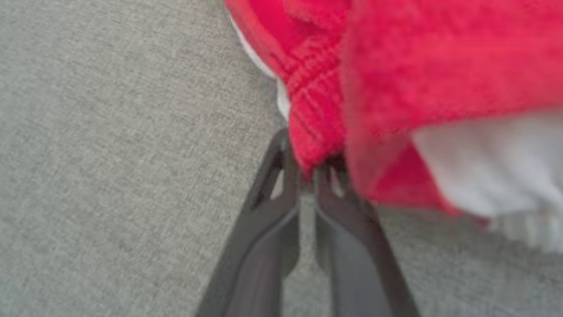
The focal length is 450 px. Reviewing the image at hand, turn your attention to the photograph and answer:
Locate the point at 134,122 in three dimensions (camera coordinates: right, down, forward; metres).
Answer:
(-0.051, -0.013, 0.158)

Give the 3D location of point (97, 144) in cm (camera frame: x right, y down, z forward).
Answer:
(-6.4, -0.5, 16.0)

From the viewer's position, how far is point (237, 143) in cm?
14.3

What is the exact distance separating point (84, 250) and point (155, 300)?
0.032 metres

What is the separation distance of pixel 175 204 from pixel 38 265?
5.4cm

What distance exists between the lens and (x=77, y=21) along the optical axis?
186 millimetres

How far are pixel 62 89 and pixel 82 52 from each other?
1.7cm

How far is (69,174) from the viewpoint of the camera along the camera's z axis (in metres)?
0.161

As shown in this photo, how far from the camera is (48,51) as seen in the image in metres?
0.185

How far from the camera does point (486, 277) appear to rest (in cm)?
11.1

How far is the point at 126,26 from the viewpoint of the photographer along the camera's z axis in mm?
175

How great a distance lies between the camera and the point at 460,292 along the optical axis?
0.112 m

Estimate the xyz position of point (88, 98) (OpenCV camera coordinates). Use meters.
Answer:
(-0.072, -0.022, 0.168)

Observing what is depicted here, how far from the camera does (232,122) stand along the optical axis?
0.478 feet

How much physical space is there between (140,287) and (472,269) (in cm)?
9.3

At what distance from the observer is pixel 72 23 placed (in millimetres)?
186

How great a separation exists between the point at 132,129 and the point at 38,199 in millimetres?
42
